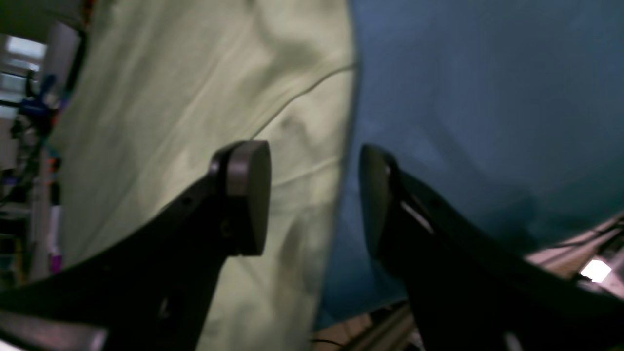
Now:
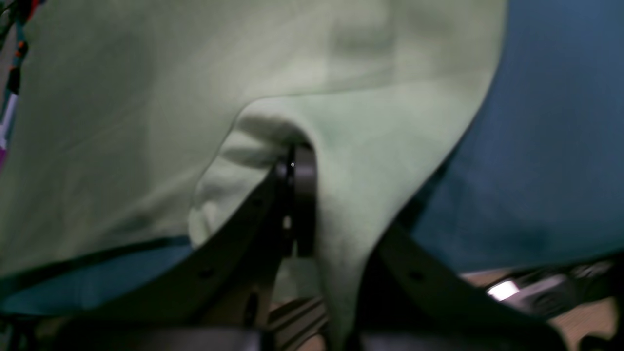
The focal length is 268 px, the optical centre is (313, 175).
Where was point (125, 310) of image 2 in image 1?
on the gripper
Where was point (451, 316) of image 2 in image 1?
on the gripper
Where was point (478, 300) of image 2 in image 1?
on the gripper
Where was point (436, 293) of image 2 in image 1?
on the gripper
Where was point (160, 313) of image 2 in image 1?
on the gripper
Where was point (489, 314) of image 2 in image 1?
on the gripper
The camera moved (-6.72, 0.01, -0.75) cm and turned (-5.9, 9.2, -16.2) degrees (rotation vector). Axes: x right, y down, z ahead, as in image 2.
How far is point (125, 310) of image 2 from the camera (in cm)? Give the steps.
In image 1: it moves with the camera, so can't triangulate
Estimated depth: about 4.8 cm
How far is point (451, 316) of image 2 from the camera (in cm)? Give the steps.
In image 1: it moves with the camera, so can't triangulate
Estimated depth: about 4.8 cm
